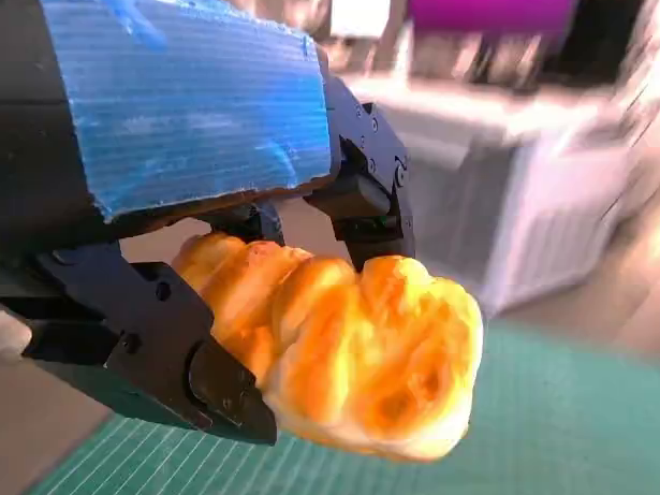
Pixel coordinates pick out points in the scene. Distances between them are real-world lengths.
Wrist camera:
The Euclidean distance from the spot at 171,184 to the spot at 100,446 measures 0.248 m.
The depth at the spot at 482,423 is 0.279 m.
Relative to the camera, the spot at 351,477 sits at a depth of 0.236 m.
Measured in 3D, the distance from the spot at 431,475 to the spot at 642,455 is 0.143 m.
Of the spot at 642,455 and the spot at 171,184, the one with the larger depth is the spot at 642,455.
